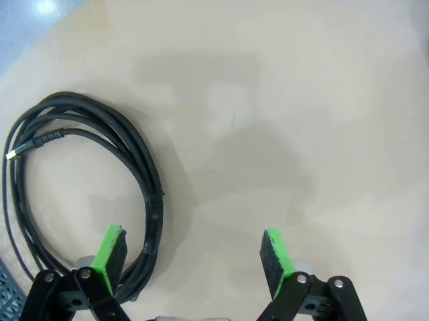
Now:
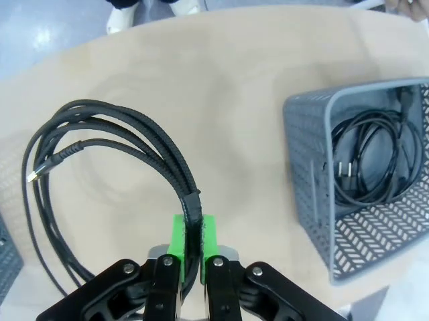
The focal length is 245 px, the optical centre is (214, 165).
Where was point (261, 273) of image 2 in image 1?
on the gripper
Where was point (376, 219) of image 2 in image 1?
out of view
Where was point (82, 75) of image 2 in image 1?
[97, 40]
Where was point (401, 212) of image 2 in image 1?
out of view
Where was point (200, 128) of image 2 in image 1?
[341, 92]
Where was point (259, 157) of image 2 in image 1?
[423, 131]
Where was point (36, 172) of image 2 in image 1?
moved
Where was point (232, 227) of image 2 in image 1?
[392, 252]
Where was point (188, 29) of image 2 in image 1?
out of view
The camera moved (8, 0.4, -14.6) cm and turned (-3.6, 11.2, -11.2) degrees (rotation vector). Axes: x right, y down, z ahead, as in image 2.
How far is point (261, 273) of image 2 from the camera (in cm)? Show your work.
In image 1: it moves with the camera, so can't triangulate
Estimated depth ≈ 9.5 cm
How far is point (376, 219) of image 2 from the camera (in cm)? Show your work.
In image 1: out of view, so can't triangulate
Estimated depth ≈ 32.0 cm
